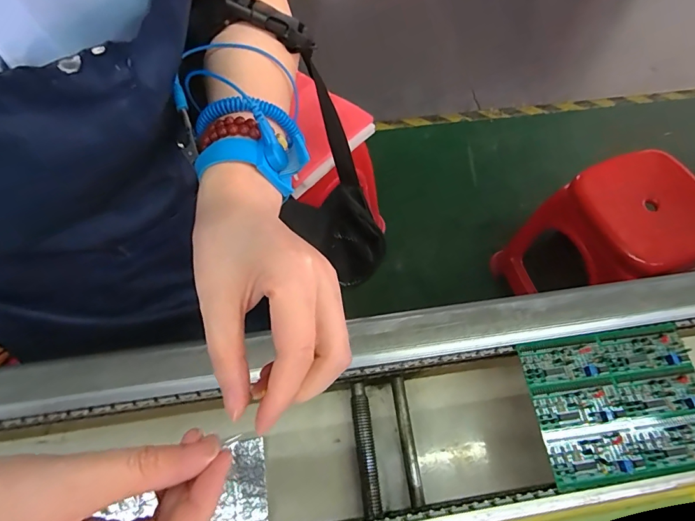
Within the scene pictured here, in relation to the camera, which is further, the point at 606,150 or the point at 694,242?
the point at 606,150

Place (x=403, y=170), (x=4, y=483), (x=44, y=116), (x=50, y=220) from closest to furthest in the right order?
(x=4, y=483), (x=44, y=116), (x=50, y=220), (x=403, y=170)

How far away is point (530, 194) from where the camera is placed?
1333 mm

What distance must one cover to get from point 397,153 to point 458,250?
1.356 ft

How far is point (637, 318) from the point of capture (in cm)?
37.4

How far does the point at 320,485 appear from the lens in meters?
0.431

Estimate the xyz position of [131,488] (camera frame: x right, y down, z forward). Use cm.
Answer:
(-8.4, 8.9, 16.6)

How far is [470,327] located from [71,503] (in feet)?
1.028

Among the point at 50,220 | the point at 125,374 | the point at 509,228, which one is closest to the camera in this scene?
the point at 50,220

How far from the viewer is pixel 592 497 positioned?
0.311 meters

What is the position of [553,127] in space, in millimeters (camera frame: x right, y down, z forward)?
(839, -540, 1552)

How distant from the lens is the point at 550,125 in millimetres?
1556

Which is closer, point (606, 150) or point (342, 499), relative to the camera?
point (342, 499)

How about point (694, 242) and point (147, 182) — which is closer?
point (147, 182)

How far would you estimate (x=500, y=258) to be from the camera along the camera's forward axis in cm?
114.4

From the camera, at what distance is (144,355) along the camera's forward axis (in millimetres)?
394

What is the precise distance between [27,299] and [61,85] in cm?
29.5

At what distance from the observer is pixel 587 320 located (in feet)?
1.233

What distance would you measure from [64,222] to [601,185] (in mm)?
904

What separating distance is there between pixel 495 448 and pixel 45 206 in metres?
0.459

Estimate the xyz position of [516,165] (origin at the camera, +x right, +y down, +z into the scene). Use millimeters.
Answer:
(616, -344, 1400)

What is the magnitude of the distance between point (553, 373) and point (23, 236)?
43.2 cm

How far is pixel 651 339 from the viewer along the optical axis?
0.368 metres
